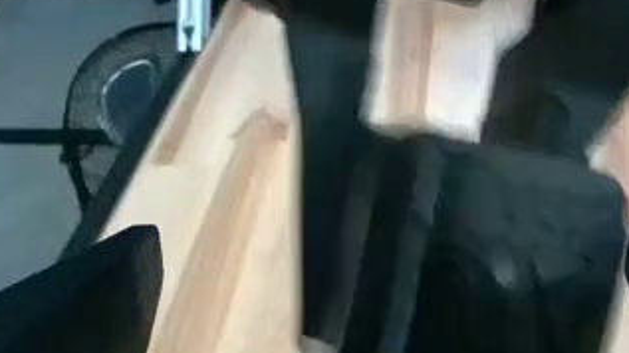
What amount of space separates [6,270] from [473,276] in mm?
1676

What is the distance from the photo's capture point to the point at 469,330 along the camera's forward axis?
71 mm

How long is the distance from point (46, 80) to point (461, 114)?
198.4 centimetres

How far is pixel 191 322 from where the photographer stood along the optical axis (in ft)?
1.13

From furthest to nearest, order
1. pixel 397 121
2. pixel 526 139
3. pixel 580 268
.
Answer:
pixel 397 121
pixel 526 139
pixel 580 268

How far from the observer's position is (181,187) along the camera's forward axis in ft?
1.37

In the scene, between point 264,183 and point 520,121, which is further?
point 264,183

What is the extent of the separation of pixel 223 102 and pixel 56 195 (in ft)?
4.55

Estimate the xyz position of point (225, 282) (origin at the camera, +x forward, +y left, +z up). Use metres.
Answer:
(0.358, 0.048, -0.058)

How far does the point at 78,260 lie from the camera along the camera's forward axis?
0.09 m

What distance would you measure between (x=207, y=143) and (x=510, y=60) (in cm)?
32.1

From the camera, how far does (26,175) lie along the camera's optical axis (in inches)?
71.10

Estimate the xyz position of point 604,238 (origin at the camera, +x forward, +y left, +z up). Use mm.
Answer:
(71, -33, -7)

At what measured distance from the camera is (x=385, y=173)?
0.07 metres

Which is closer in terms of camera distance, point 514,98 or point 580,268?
point 580,268

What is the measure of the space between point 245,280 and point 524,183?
0.975 feet

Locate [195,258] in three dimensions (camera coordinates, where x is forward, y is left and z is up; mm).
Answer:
(374, 67, -46)

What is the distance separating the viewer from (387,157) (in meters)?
0.07

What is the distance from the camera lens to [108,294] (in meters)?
0.09

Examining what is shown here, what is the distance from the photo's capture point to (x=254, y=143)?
43.3 centimetres

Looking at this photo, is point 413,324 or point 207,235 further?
point 207,235

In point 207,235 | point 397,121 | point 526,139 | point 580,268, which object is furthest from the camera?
point 397,121

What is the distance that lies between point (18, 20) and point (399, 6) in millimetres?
2326
